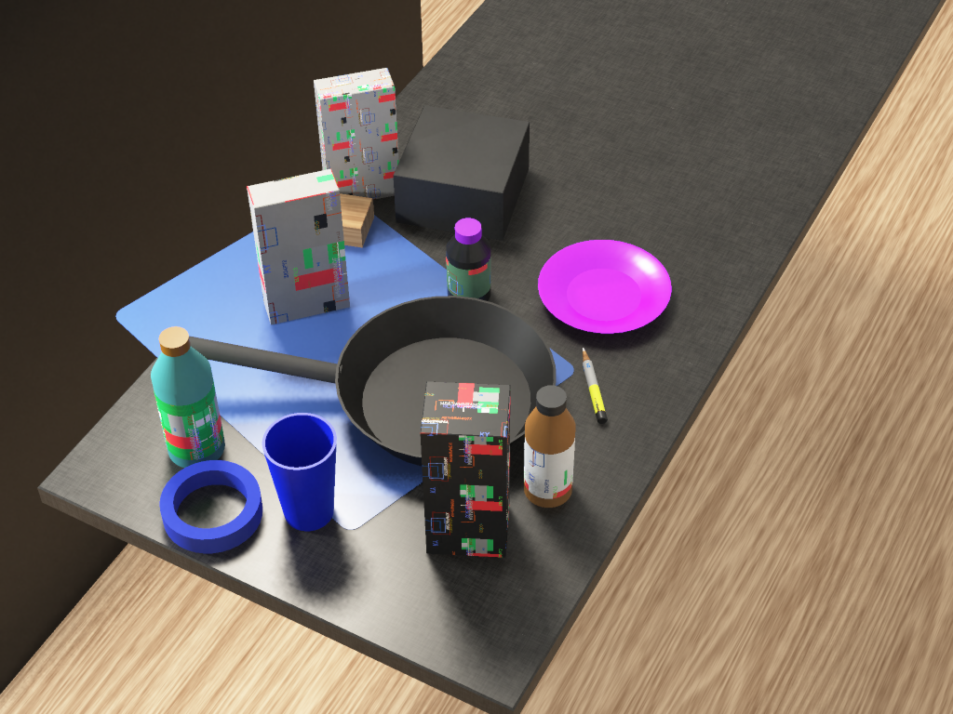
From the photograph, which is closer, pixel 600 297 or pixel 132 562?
pixel 600 297

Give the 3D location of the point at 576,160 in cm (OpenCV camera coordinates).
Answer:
(12.7, -25.1, 210.2)

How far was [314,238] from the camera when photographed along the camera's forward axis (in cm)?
183.0

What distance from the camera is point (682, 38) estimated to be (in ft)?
7.46

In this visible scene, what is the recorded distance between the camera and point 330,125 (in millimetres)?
1950

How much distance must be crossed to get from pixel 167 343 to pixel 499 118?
58.4 centimetres

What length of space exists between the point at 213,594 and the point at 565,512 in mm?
1048

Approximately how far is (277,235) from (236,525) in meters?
0.33

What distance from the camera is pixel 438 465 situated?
1578 mm

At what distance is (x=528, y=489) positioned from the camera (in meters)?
1.72

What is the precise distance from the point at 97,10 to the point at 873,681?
4.857 feet

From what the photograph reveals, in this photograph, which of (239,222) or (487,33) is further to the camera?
(239,222)

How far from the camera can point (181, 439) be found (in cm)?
172.8

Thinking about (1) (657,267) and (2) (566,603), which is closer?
(2) (566,603)

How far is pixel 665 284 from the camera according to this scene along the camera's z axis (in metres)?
1.92

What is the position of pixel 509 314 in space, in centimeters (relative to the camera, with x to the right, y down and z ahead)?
(3.7, -4.8, 185.5)

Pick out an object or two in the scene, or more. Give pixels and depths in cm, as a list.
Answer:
- pan [415, 356]: 186.5 cm

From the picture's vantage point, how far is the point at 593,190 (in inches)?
81.21
